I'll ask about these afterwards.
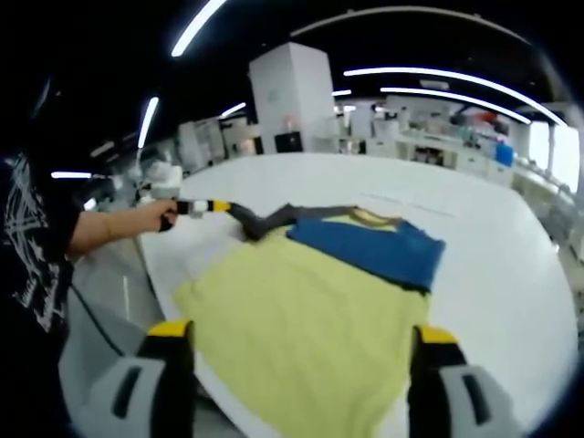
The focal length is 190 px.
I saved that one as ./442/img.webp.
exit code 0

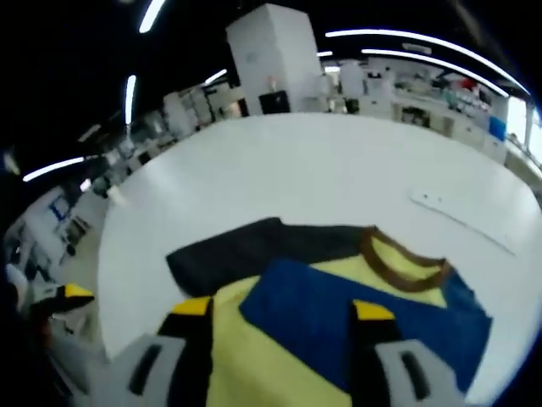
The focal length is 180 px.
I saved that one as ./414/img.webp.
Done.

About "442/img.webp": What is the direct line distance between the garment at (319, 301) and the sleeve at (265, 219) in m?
0.25
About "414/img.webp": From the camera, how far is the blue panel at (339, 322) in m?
0.15
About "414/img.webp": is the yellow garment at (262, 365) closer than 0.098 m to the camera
no
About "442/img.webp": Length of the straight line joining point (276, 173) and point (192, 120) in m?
5.53
